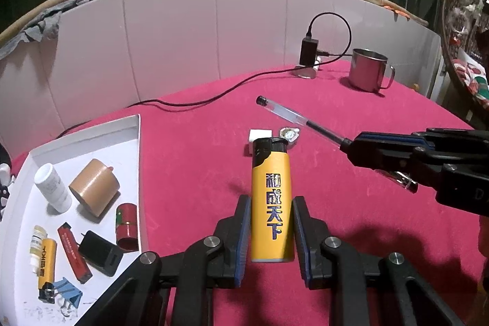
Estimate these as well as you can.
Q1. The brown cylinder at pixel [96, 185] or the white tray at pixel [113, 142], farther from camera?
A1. the white tray

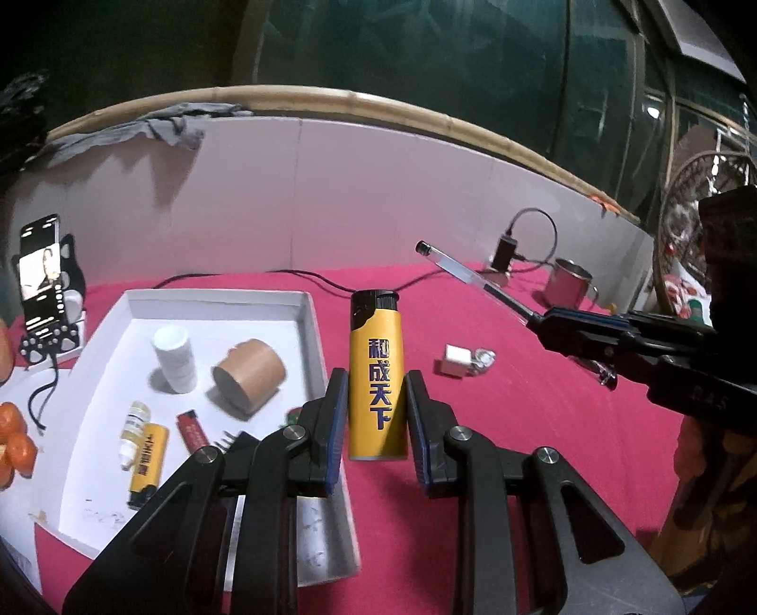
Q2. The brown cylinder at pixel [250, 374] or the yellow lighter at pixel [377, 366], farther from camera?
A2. the brown cylinder

